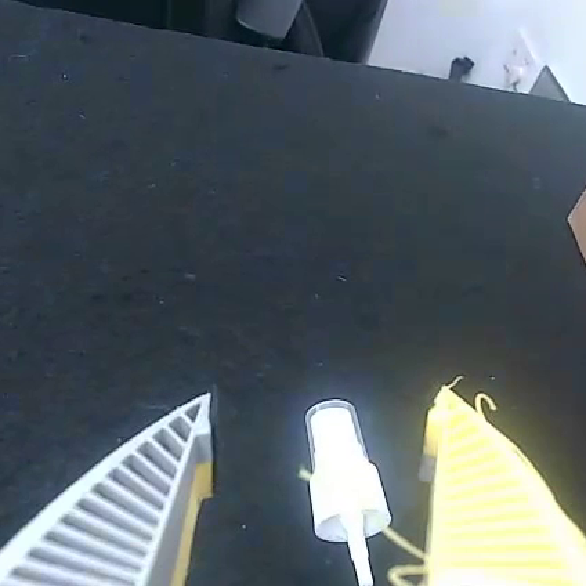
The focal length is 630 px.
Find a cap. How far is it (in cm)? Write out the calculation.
Location: (344, 481)
Edges: (321, 538), (389, 520)
Size in the image = sqrt((389 - 321)^2 + (538 - 520)^2) = 70 px
Actual size: about 2.1 cm
Depth = focal length * actual size / size in the image = 630 * 2.1 / 70 = 18.9 cm
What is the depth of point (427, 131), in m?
0.388
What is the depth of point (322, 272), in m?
0.285
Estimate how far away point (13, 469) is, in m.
0.197
